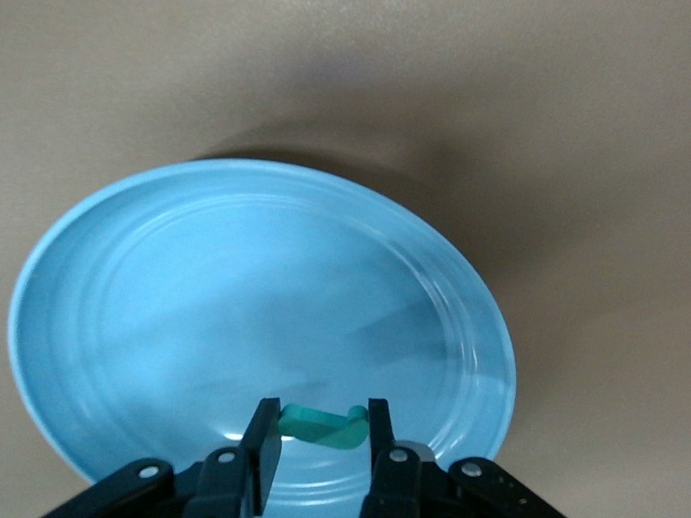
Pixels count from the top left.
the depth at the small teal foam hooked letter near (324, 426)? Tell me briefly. 149 millimeters, roughly.
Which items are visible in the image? A blue plate, a small teal green curved piece and a black two-fingered gripper are visible on or above a beige surface.
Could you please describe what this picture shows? A black robotic gripper holds a small teal green curved piece above a light blue plate resting on a plain beige surface.
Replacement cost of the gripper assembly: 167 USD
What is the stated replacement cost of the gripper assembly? The stated replacement cost is 167 USD.
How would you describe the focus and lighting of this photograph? The image is somewhat soft and dimly lit, with diffuse shadows on the surface.
